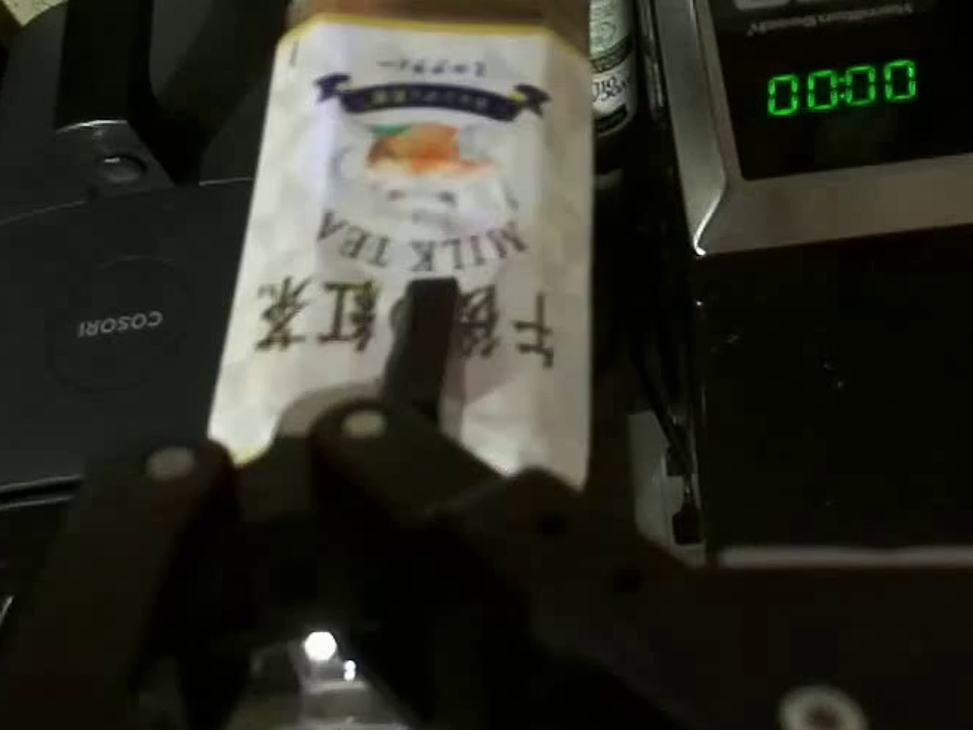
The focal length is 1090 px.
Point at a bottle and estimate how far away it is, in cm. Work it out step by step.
Location: (425, 156)
Edge pixels: (270, 94), (591, 116)
Apparent size = √((591 − 270)² + (116 − 94)²) = 322 px
Physical size ≈ 5.4 cm
Depth = focal length × physical size ÷ apparent size = 1090 × 5.4 ÷ 322 = 18.3 cm
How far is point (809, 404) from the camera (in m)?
0.380
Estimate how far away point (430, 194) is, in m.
0.167
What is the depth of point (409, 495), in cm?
10.1
